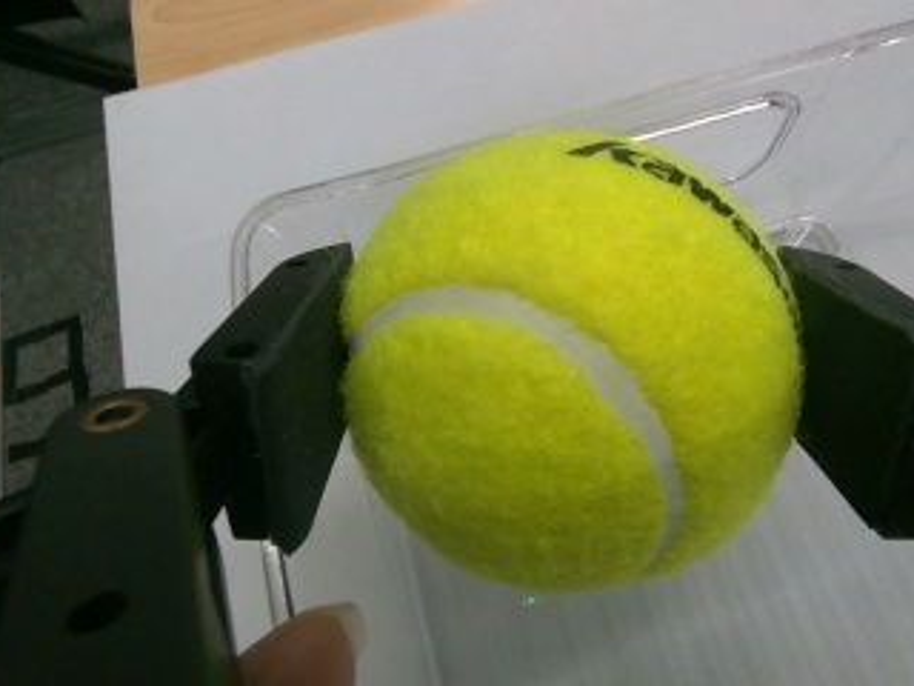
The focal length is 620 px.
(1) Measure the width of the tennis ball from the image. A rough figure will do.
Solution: about 6 cm
